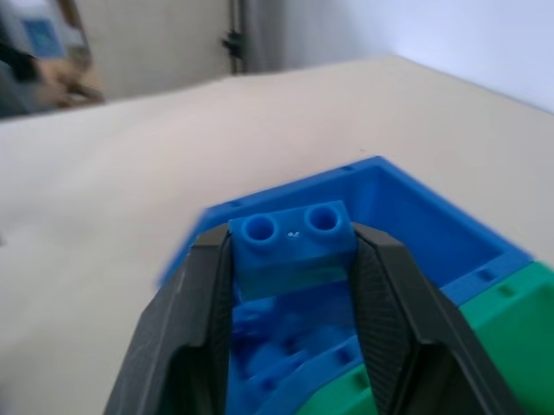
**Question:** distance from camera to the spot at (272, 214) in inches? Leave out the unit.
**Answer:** 3.6

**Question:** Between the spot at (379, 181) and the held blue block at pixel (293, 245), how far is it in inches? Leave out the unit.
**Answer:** 6.9

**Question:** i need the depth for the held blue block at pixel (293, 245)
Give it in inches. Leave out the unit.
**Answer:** 3.5

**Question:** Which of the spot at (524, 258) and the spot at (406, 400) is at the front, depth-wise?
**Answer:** spot at (406, 400)

